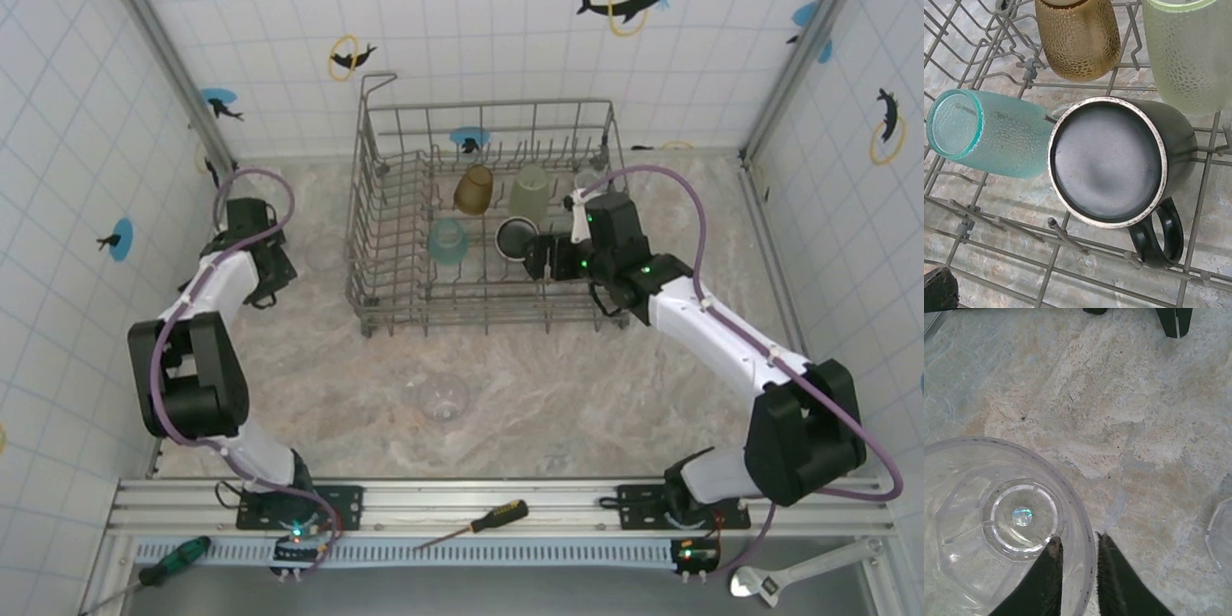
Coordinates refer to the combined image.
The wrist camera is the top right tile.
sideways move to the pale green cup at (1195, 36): 0.054m to the right
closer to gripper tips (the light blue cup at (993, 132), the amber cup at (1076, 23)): the light blue cup
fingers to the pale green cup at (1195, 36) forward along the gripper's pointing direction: 0.139m
